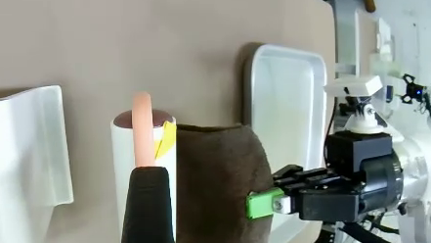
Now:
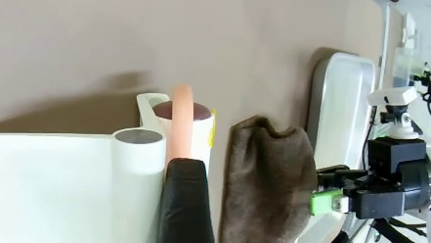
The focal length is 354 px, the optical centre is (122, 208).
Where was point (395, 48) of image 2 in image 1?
[369, 54]
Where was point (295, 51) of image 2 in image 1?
[215, 46]
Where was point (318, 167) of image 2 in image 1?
[269, 164]
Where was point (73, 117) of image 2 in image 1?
out of view
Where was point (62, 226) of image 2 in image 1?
out of view
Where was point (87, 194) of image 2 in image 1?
out of view
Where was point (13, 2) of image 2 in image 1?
out of view
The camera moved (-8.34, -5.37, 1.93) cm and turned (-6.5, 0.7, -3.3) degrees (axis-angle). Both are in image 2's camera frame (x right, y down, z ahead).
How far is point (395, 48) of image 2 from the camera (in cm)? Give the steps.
In image 1: (369, 54)
Lens distortion: too large to triangulate
Depth by eye ≈ 128.0 cm
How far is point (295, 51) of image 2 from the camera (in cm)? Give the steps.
In image 1: (215, 46)
Lens distortion: too large to triangulate
Depth by eye ≈ 36.6 cm
